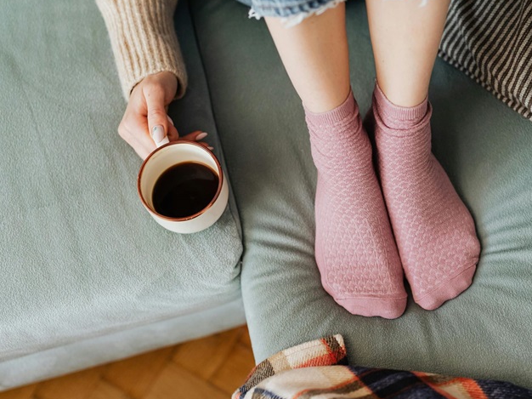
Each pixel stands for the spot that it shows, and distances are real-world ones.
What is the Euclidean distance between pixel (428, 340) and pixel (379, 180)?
Estimated: 16.9 cm.

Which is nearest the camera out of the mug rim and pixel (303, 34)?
Pixel (303, 34), I think.

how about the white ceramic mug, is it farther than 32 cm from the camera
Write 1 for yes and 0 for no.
1

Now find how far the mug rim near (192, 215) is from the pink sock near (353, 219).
About 15.7 cm.

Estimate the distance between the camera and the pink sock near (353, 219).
Looks like 73.1 cm.

